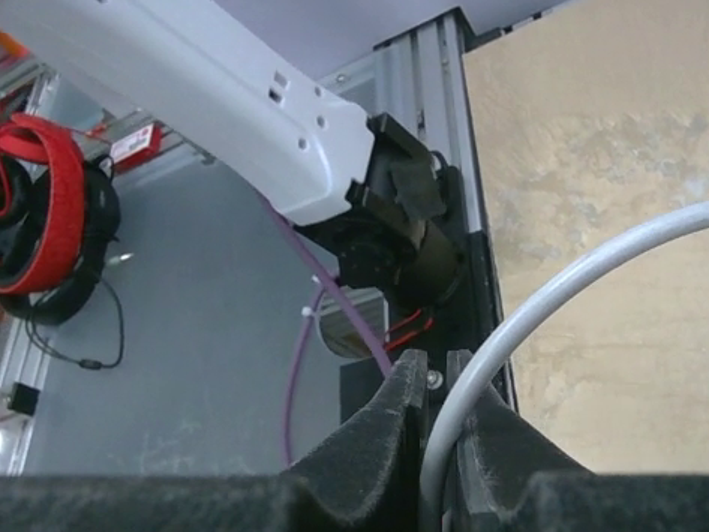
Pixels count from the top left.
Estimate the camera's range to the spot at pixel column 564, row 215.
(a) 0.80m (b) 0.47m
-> (b)
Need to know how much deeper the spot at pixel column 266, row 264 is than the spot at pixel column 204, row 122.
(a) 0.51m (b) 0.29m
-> (b)
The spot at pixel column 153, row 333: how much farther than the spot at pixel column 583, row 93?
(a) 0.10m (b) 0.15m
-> (b)
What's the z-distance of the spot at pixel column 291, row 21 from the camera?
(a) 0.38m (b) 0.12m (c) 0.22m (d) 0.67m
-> (d)
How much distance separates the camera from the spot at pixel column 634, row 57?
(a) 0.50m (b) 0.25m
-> (a)
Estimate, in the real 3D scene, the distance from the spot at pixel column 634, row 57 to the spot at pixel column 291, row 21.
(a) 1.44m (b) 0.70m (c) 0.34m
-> (c)
